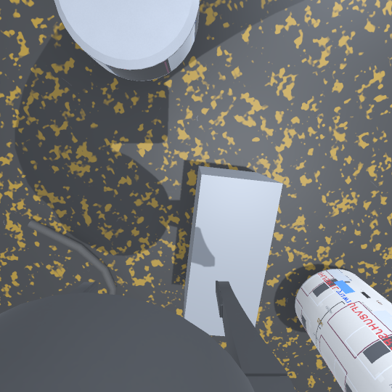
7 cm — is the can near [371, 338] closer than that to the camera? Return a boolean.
False
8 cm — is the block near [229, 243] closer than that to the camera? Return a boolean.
False
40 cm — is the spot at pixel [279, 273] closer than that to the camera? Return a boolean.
True
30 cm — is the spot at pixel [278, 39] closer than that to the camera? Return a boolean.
True
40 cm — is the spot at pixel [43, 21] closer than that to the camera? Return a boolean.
True
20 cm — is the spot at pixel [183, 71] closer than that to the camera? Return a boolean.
True
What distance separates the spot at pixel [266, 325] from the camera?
Around 22.2 cm.
